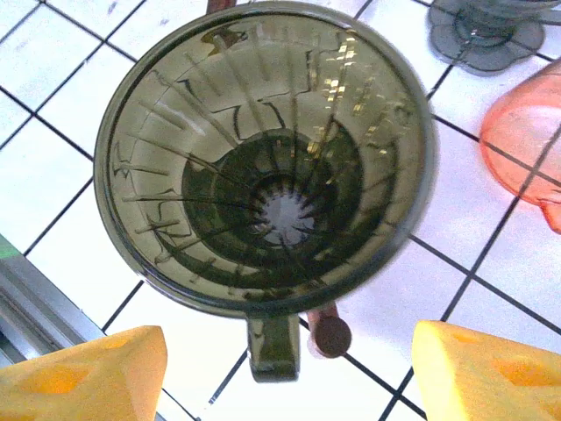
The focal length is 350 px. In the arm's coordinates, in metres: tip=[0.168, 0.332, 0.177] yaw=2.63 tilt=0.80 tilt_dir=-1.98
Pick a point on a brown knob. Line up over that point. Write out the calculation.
Brown knob: pixel (331, 335)
Where the gripper would land: (290, 341)
Offset right in the image ≈ 0.013 m
Offset up in the image ≈ 0.001 m
Image right, in the arm's axes = (cos(yaw), sin(yaw)) = (cos(2.63), sin(2.63)) = (-0.872, 0.490)
Image up, in the arm's axes = (-sin(yaw), cos(yaw)) = (-0.490, -0.872)
Move = offset right × image right + offset up × image up = 0.013 × (-0.872, 0.490) + 0.001 × (-0.490, -0.872) = (-0.012, 0.005) m
Goal = tip + move = (0.168, 0.332) + (-0.012, 0.005) = (0.156, 0.337) m
Length of the move = √((-0.012)² + 0.005²) = 0.013 m
Lined up before the move (within 0.02 m)? 0.013 < 0.02, so yes
